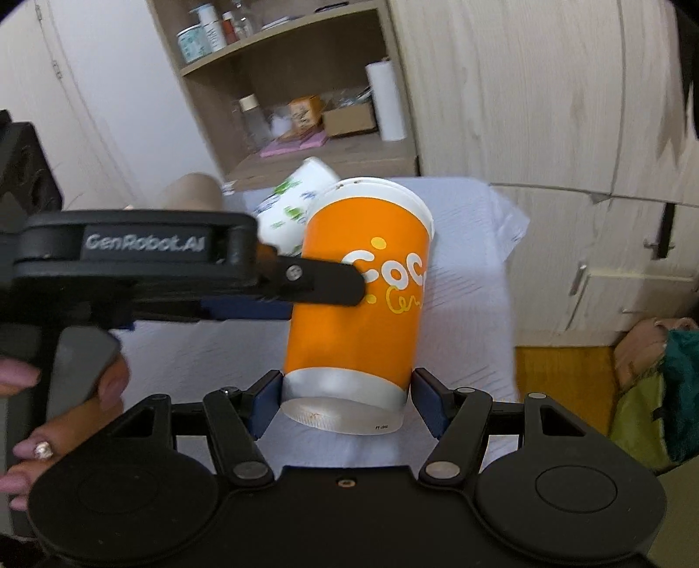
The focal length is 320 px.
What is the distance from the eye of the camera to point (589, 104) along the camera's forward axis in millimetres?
346

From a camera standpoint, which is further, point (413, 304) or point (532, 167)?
point (532, 167)

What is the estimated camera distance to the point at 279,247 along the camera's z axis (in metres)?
0.259

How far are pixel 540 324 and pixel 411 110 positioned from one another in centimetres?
63.7

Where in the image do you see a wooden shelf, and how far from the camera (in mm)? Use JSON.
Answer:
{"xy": [353, 151], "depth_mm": 651}

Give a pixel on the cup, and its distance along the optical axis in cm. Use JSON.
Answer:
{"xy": [363, 306], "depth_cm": 12.4}

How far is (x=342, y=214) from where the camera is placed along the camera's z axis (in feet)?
0.489

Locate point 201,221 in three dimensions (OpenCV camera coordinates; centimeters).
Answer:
(-3.7, -2.1, 7.6)

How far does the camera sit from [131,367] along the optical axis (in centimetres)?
24.8

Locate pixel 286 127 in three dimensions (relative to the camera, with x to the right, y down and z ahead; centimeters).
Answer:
(-16.0, -48.1, 79.3)

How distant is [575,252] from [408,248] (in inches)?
25.36

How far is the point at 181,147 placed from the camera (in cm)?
110.1

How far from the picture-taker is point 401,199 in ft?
0.504

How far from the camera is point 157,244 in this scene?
7.2 centimetres

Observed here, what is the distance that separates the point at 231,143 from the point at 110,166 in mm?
910

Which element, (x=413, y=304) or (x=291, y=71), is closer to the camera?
(x=413, y=304)

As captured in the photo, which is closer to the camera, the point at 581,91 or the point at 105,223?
the point at 105,223

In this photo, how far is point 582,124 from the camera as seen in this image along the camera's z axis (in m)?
0.380

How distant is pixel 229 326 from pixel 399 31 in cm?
49.6
